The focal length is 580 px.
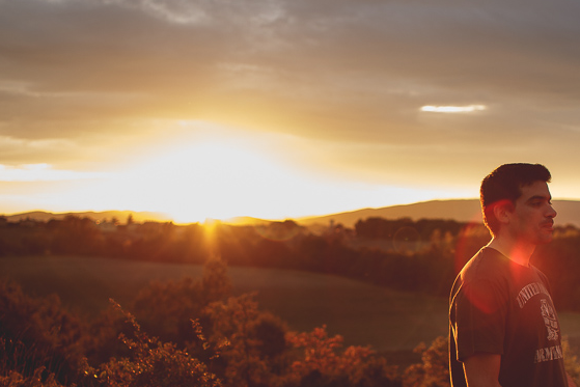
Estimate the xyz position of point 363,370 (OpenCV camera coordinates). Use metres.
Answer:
(1.11, 2.68, 8.46)

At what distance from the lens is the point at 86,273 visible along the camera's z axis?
22437 millimetres

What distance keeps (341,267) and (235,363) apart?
1839cm

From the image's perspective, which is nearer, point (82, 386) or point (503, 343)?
point (503, 343)

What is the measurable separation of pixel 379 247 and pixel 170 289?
16.6m

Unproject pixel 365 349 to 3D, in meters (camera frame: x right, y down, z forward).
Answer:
(1.21, 2.49, 8.98)

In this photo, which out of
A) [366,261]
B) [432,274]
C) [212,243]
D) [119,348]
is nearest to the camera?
[119,348]

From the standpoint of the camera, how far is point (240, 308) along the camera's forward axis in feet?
26.7

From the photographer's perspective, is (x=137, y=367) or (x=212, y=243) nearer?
(x=137, y=367)

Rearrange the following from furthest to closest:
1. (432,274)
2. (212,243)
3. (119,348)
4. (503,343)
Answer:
(212,243)
(432,274)
(119,348)
(503,343)

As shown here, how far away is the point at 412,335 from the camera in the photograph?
13.8m

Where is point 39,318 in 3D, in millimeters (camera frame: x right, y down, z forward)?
(-3725, 1902, 9126)

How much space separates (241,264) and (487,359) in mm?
26259

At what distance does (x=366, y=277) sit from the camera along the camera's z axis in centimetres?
2372

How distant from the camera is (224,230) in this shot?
33820 millimetres

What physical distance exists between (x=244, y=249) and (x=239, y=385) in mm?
21698

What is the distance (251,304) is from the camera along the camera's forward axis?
859cm

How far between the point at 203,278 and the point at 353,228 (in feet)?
121

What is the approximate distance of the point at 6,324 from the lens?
26.5 feet

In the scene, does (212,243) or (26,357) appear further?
(212,243)

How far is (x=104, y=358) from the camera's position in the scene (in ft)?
29.1

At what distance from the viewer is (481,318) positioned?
219 centimetres

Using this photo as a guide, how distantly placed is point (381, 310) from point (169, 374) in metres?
14.0
